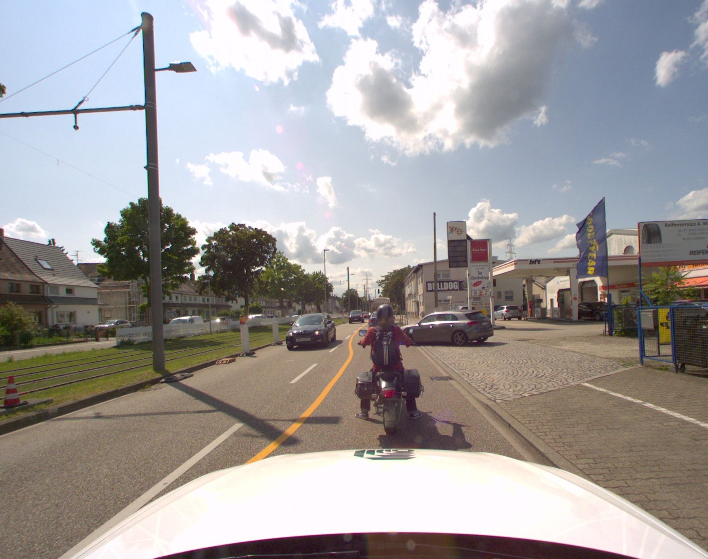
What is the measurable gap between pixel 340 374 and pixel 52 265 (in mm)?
46983

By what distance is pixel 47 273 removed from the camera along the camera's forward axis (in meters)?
40.9

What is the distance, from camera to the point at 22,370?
1310 cm

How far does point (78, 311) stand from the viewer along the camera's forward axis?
42421 mm

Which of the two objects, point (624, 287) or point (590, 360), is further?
point (624, 287)

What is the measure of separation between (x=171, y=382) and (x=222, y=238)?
35237 mm

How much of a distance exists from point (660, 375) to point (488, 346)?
6.62 metres

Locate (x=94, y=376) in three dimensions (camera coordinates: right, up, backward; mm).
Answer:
(-7392, -2776, -10859)

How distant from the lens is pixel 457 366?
9.14m

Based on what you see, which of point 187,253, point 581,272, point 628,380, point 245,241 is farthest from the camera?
point 245,241

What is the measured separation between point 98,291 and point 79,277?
181 inches

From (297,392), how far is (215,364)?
6524 millimetres

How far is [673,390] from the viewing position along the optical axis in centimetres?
525

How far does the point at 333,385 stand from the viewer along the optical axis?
763 cm

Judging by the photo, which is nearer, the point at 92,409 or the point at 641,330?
the point at 92,409

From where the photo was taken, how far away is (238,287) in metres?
39.8

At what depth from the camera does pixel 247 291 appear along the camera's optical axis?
1721 inches

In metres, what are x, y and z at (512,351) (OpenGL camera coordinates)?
(5.06, -2.27, -11.20)

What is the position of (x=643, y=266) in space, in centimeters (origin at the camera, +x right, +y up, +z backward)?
(650, 29, -782)

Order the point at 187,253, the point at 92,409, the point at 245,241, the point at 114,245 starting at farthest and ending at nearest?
the point at 245,241
the point at 187,253
the point at 114,245
the point at 92,409

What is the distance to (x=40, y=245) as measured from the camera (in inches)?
1734

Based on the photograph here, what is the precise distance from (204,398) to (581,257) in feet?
52.9

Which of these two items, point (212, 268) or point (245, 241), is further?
point (212, 268)
